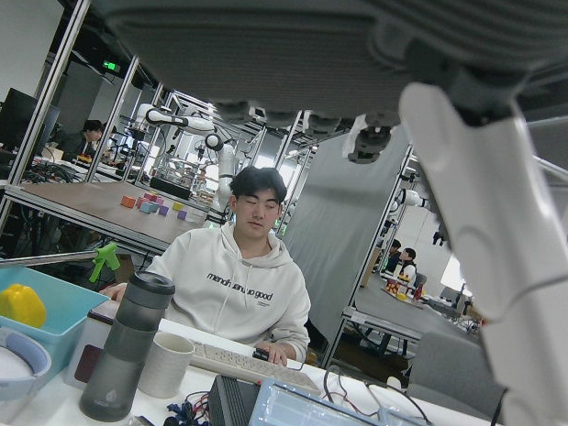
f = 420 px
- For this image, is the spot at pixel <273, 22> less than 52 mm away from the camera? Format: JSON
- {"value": false}
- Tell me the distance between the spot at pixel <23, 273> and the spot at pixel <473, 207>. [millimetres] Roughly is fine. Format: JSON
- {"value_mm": 956}
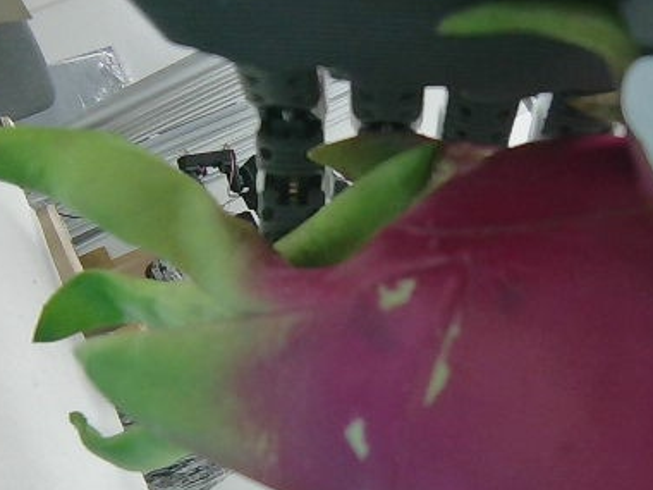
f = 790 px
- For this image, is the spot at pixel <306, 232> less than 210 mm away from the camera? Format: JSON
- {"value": true}
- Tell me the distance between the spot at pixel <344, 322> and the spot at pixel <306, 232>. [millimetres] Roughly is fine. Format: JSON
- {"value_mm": 28}
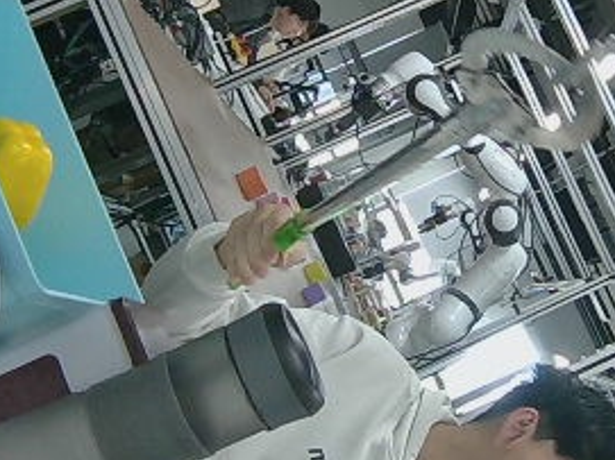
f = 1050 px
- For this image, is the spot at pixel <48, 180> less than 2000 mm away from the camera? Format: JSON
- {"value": true}
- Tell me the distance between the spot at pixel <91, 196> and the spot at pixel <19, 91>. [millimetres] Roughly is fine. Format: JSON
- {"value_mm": 107}
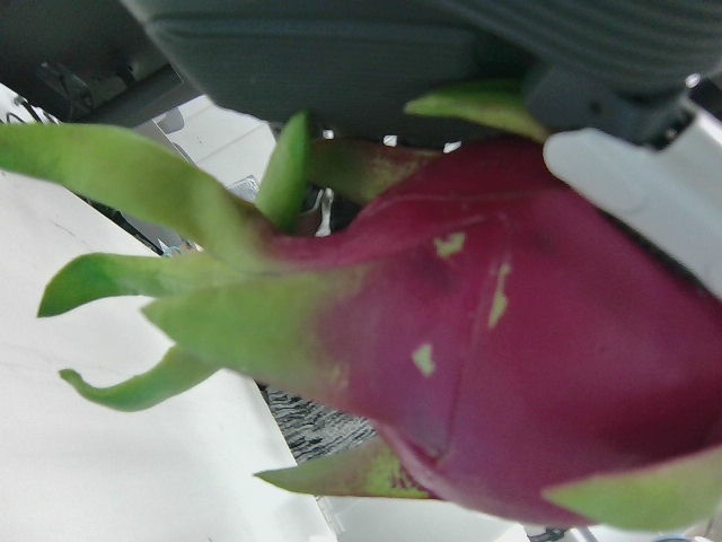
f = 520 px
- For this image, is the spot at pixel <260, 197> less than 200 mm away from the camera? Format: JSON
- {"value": true}
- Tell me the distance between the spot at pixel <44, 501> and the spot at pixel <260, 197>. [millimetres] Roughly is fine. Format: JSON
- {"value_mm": 431}
